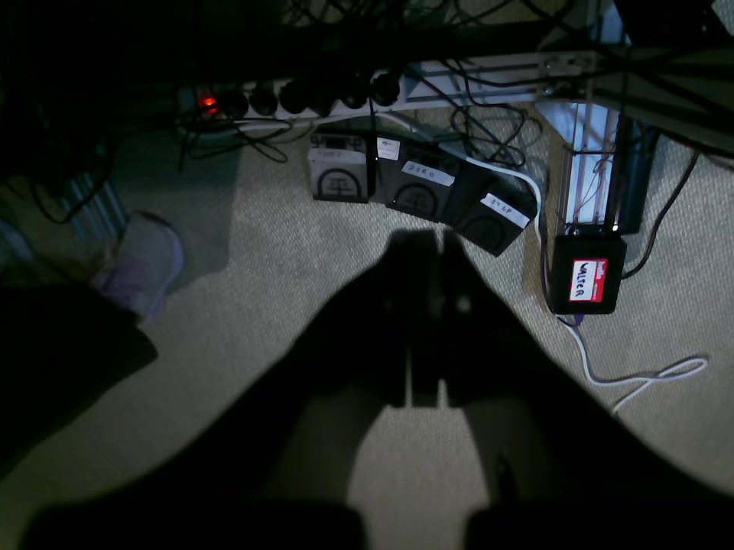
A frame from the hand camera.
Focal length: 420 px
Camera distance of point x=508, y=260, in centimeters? 71.7 cm, roughly.
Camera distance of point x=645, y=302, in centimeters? 70.4 cm, roughly.
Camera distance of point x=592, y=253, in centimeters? 58.8 cm, roughly.
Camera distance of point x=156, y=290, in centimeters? 82.9 cm, roughly.
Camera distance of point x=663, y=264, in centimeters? 66.7 cm, roughly.
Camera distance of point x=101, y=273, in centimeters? 81.4 cm, roughly.
